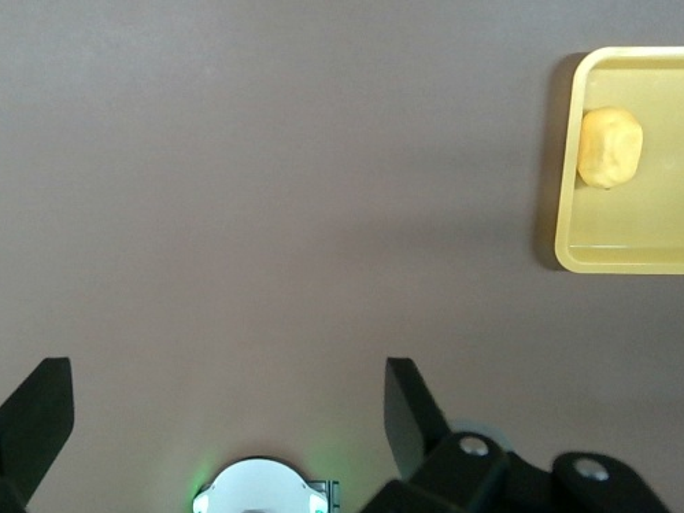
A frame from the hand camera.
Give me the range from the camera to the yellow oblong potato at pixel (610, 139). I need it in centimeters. 58.4 cm
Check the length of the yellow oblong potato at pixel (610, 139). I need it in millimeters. 91 mm
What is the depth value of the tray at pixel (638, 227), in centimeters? 63.6 cm
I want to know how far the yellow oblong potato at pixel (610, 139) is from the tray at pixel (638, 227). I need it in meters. 0.132 m
